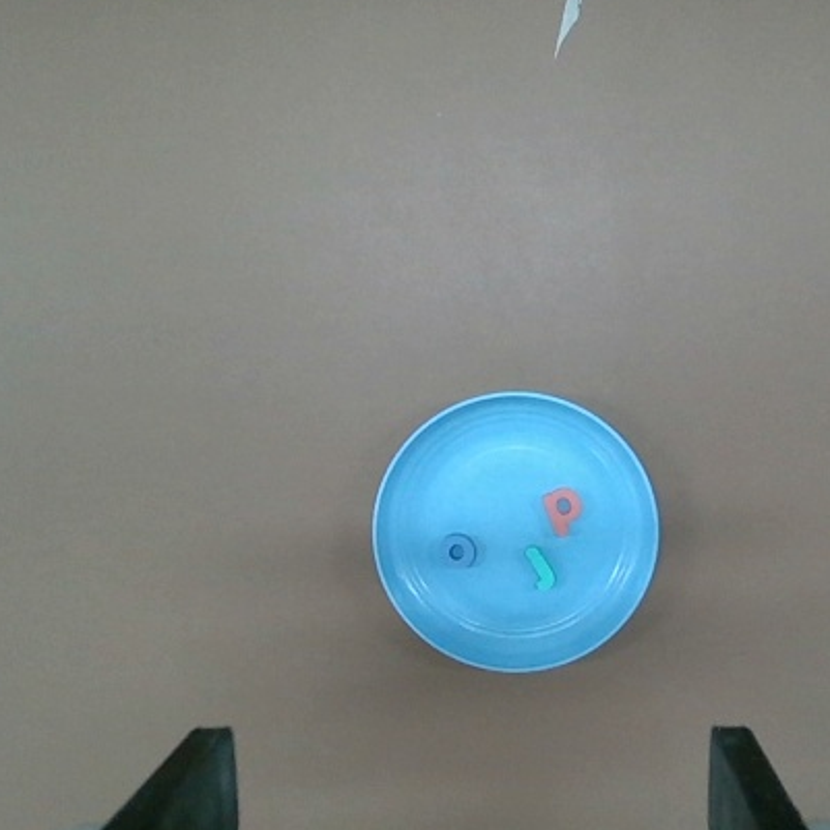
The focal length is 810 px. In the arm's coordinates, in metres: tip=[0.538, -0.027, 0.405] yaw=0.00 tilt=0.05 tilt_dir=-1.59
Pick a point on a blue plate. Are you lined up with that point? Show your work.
Blue plate: at (516, 510)
Spot straight below the gripper: (512, 448)
Gap right in the image: about 0.001 m
Gap up in the image: about -0.044 m
Image right, in the arm's axes = (cos(yaw), sin(yaw)) = (cos(0.00), sin(0.00)) = (1.000, 0.000)
Image up, in the arm's axes = (-sin(yaw), cos(yaw)) = (0.000, 1.000)
Move = gap right * image right + gap up * image up = 0.001 * (1.000, 0.000) + (-0.044) * (0.000, 1.000) = (0.001, -0.044) m
Target = tip + move = (0.538, -0.027) + (0.001, -0.044) = (0.539, -0.071) m
Length of the move = sqrt(0.001^2 + (-0.044)^2) = 0.044 m
Lined up (within 0.02 m)? 0.044 >= 0.02, so no
